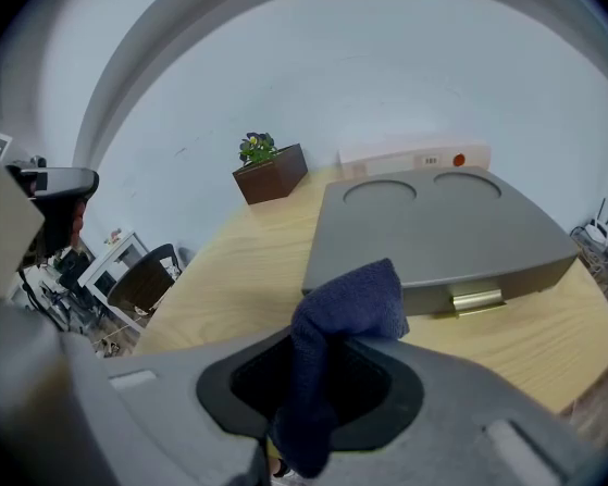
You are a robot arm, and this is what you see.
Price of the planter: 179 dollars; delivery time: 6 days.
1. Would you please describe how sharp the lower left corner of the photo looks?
The lower left corner looks blurry and out of focus.
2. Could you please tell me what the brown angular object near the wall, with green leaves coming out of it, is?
It is a planter with a small flowering plant in it.
3. Identify whichever of the dark blue cloth at (342,308) and point (226,207) lies farther from the camera.
point (226,207)
4. Range to point (289,221) in millimetres? No need to be exact.
290 mm
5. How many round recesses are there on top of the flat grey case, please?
Two round recesses
6. Which of these two is further from the camera: the flat grey box at (436,234), the flowering plant at (270,171)?
the flowering plant
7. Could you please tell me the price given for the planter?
The price given for the planter is 179 dollars.
